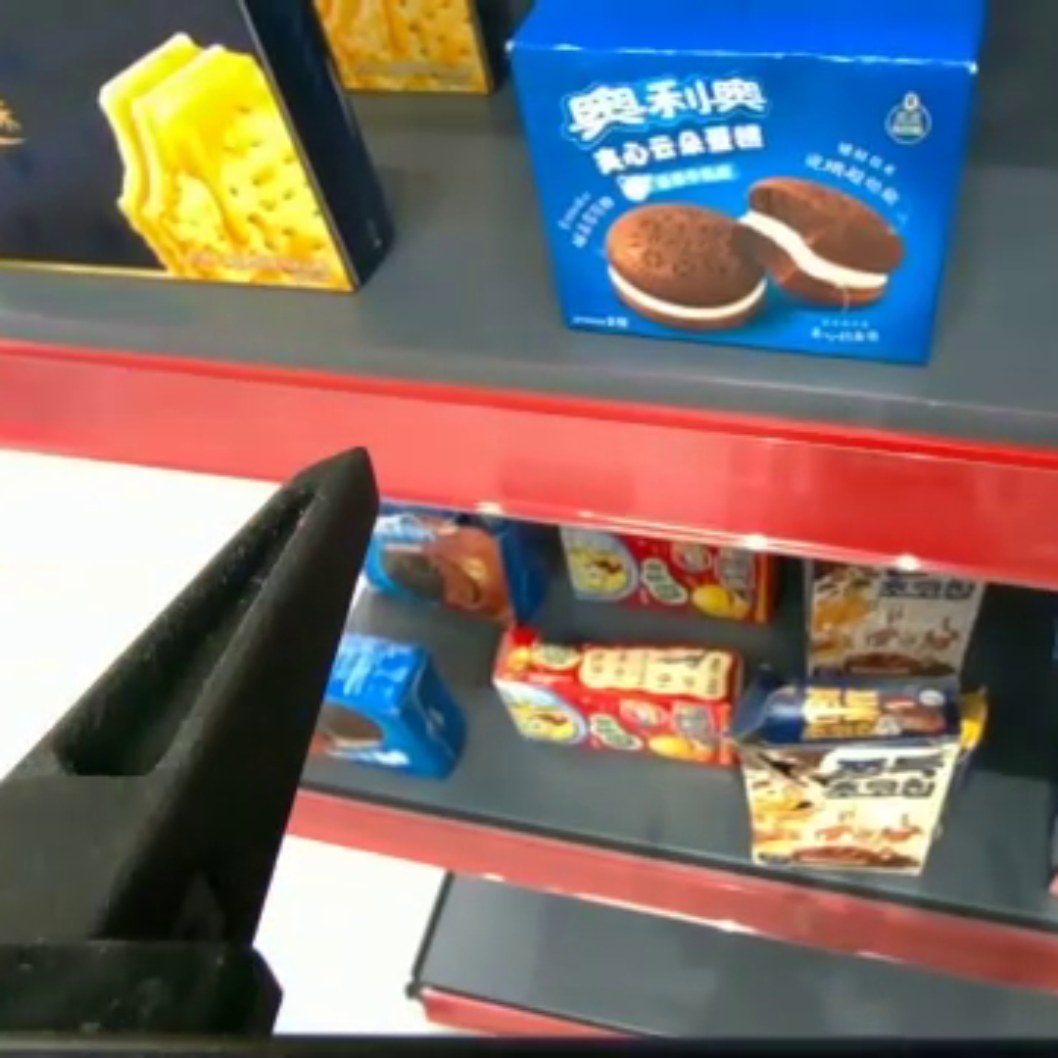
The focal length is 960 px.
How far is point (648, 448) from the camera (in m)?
0.246
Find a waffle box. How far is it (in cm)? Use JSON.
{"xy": [116, 136], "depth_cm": 26.1}
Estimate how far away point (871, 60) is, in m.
0.191
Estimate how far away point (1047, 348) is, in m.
0.256
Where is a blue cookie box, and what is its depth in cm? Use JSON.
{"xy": [821, 60], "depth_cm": 19.3}
